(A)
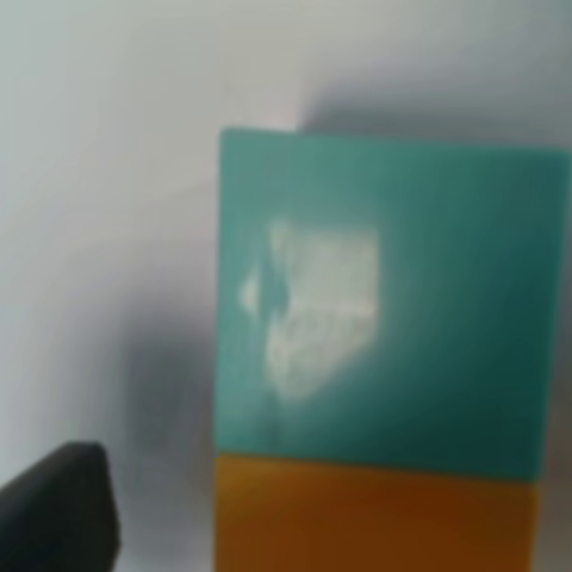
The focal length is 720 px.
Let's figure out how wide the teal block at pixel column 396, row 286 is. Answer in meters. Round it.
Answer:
0.04
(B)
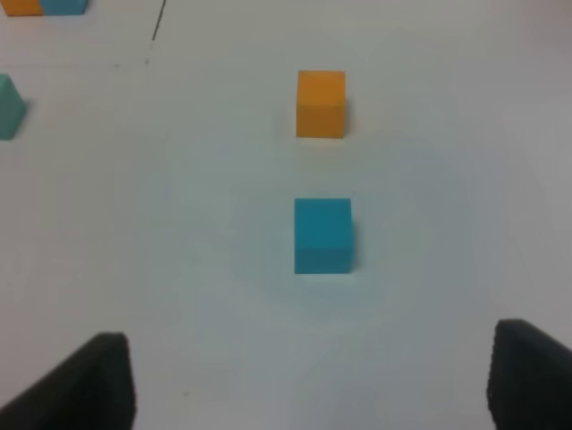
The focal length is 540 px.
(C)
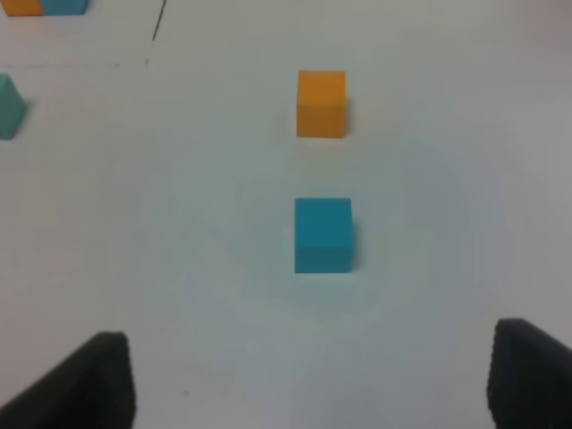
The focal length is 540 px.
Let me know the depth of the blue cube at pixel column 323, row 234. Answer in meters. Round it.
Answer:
0.37
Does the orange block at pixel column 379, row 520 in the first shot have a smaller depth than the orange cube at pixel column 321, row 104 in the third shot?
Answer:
yes
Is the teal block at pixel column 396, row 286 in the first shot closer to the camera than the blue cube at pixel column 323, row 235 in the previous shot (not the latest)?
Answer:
yes
